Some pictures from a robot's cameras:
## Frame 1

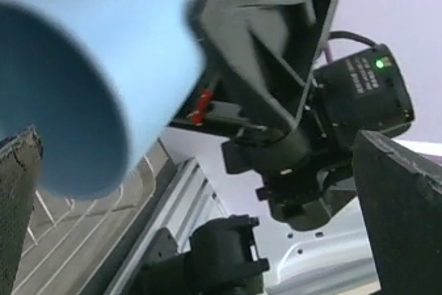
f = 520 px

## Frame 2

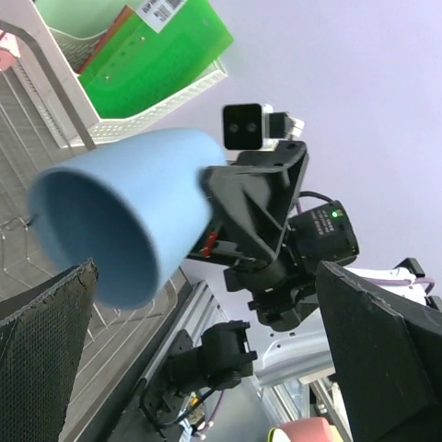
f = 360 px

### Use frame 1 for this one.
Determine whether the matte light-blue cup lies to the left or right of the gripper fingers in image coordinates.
left

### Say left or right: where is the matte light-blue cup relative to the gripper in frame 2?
left

